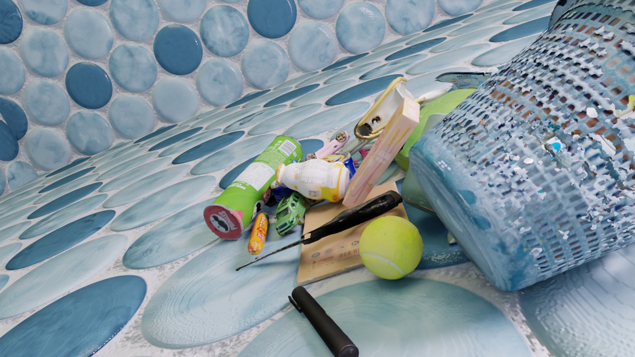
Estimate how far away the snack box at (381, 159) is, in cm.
63.7
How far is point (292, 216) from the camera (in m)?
0.67
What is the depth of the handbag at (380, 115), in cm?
82.1
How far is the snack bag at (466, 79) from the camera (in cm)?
84.4
